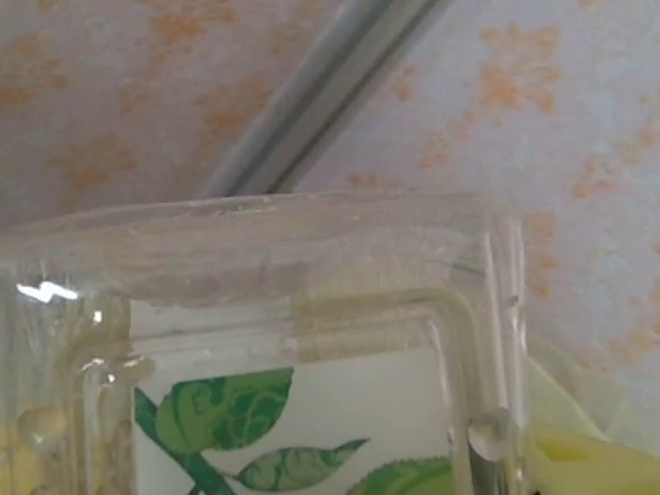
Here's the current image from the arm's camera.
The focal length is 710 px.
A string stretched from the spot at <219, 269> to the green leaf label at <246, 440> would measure 1.6 centimeters.
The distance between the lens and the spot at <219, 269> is 6.9 centimeters.
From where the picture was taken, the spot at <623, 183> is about 34.4 centimeters away.
